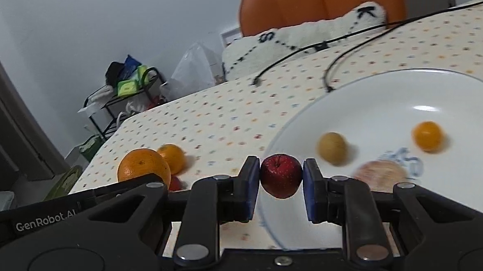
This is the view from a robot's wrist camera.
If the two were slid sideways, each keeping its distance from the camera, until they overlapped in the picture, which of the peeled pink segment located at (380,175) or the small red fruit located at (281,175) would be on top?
the small red fruit
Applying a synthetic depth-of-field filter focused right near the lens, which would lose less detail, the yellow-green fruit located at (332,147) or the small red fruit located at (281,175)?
the small red fruit
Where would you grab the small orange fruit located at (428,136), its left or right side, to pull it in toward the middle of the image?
left
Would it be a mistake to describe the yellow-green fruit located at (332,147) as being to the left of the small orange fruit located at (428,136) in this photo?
no
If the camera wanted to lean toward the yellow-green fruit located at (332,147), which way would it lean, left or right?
right
